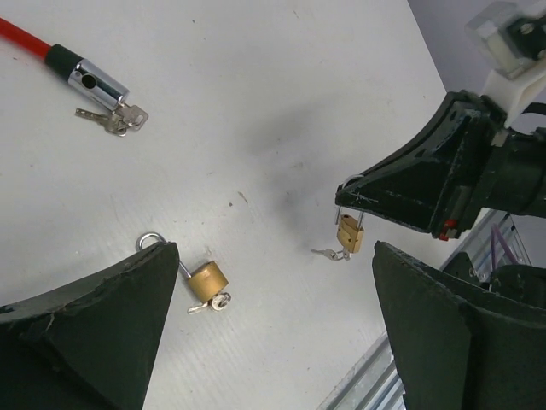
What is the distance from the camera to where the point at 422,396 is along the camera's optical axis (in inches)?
3.80

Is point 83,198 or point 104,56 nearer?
point 83,198

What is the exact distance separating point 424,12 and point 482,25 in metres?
0.504

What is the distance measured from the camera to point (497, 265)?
1.981ft

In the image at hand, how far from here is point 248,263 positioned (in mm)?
334

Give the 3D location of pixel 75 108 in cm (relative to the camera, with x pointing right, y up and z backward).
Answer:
(-16.3, 8.2, -27.3)

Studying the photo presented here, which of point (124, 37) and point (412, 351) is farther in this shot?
point (124, 37)

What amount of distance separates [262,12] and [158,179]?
0.825ft

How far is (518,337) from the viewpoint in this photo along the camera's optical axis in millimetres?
58

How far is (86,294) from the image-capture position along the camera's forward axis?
87 mm

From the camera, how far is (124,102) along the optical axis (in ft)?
0.971

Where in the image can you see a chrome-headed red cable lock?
[93,79]

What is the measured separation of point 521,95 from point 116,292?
0.807 feet

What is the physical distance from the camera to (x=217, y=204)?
1.073 ft

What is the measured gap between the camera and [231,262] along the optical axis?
324 mm

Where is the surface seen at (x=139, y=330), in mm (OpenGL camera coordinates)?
(-44, -41, -110)

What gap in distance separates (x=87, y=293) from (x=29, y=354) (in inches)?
1.03

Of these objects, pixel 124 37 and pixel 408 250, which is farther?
pixel 408 250
